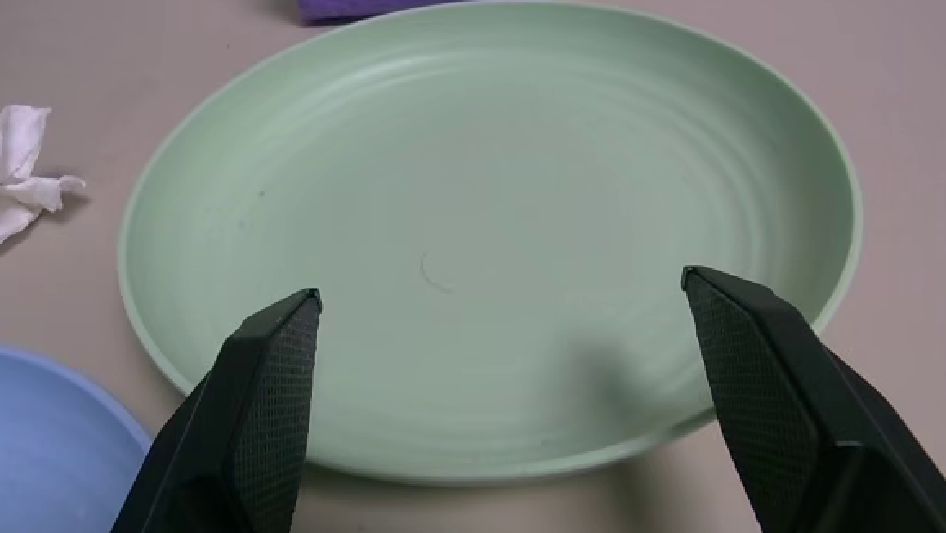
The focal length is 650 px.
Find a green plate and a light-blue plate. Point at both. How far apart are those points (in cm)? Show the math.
Green plate: pixel (495, 228), depth ≈ 20.4 cm
Light-blue plate: pixel (13, 484), depth ≈ 14.7 cm
Offset in the image plane ≈ 13.2 cm
Depth offset = 20.4 - 14.7 = 5.7 cm
Total distance = sqrt(offset in the image plane^2 + depth offset^2) = sqrt(13.2^2 + 5.7^2) = 14.4 cm
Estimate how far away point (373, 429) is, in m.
0.15
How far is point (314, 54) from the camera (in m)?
0.23
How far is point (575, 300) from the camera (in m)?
0.18
